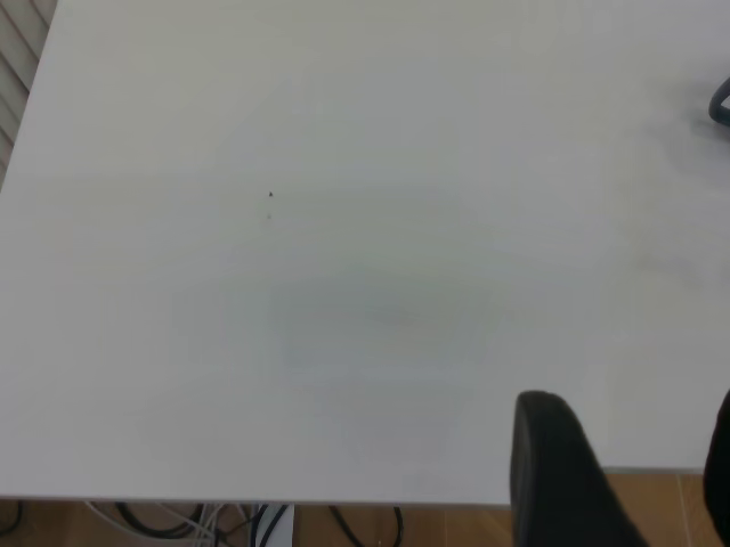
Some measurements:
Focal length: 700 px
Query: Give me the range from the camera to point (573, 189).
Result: Around 54.5 centimeters
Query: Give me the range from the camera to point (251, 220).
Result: Around 54.2 centimeters
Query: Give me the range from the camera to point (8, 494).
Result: Around 45.6 centimeters
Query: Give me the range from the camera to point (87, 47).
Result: Around 62.6 centimeters
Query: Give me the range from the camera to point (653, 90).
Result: Around 58.5 centimeters
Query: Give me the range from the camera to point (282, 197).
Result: Around 55.1 centimeters
